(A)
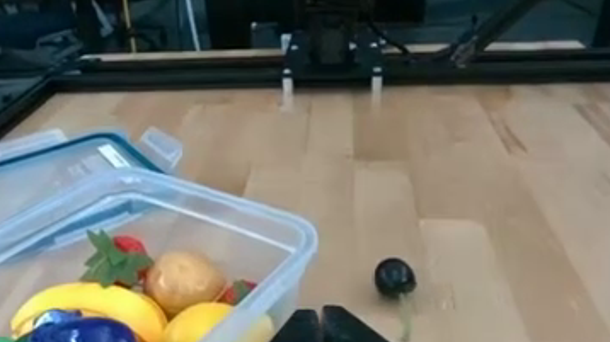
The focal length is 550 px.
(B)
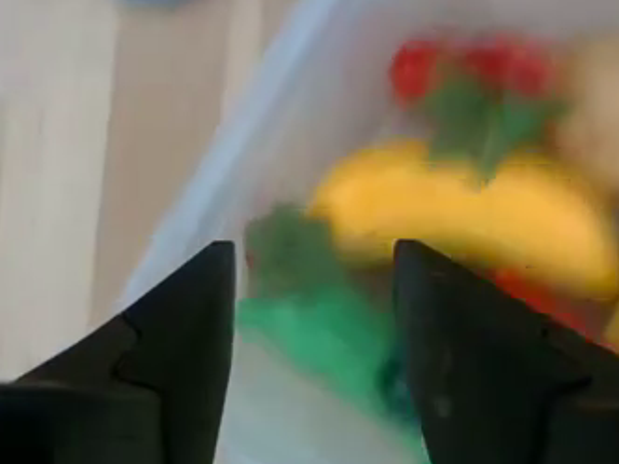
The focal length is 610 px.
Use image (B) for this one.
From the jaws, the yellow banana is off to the right as seen in the photo.
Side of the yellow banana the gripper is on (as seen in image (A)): right
